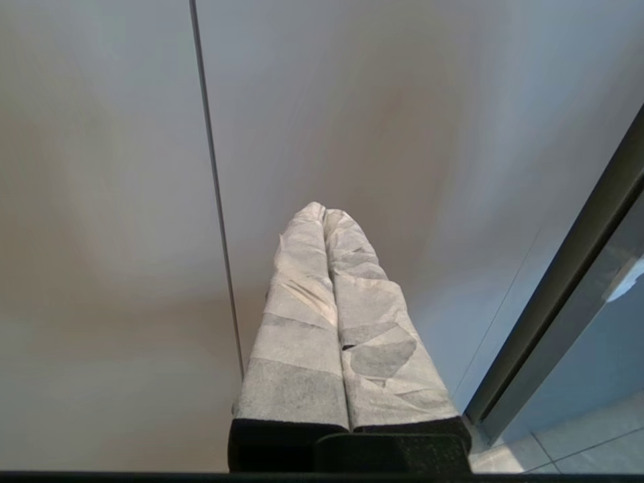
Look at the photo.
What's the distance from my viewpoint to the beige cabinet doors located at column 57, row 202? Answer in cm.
The camera is 34.3cm from the beige cabinet doors located at column 57, row 202.
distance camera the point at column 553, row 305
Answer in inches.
I'd estimate 31.6in.
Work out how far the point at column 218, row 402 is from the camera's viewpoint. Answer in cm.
Depth: 65.0cm.
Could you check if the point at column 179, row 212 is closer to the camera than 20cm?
Nope.
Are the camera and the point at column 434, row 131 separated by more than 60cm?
Nope.
